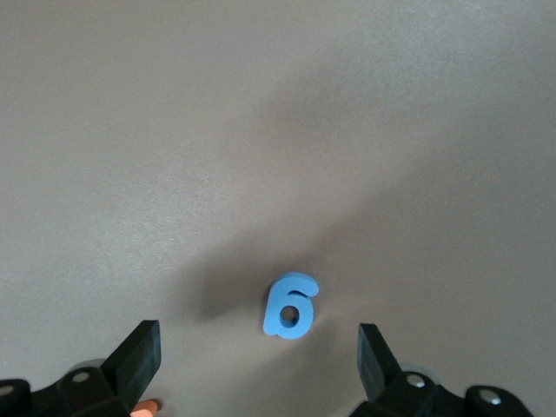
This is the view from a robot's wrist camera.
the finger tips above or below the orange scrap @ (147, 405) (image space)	above
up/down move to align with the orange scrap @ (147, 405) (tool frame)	down: 0.044 meters
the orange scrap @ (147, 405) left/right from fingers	left: 0.062 meters
